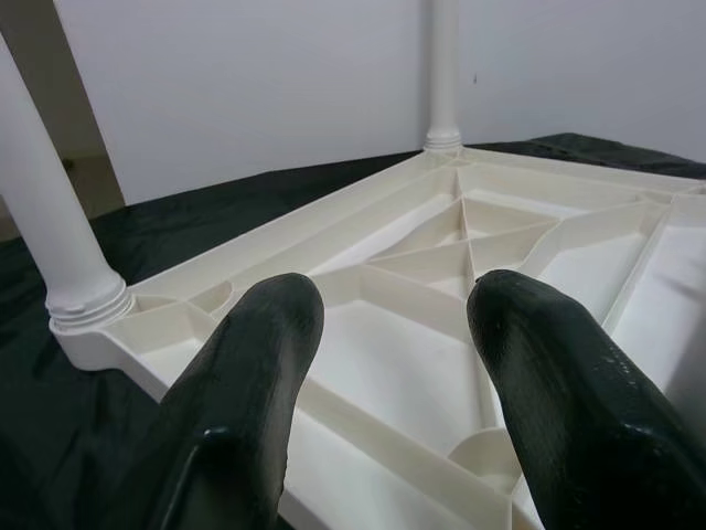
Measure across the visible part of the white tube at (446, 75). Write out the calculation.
True size ≈ 3.5 cm
Opposite edges: (430, 75), (458, 75)
Size in pixels = 458 - 430 = 28 px
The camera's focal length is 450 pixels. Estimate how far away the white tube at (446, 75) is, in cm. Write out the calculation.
Depth = focal length × true size / size in pixels = 450 × 3.5 / 28 = 56.2 cm
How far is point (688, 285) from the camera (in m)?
0.277
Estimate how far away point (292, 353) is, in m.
0.077
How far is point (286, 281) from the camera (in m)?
0.097
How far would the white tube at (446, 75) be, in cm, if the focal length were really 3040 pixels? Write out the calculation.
Depth = focal length × true size / size in pixels = 3040 × 3.5 / 28 = 380.0 cm
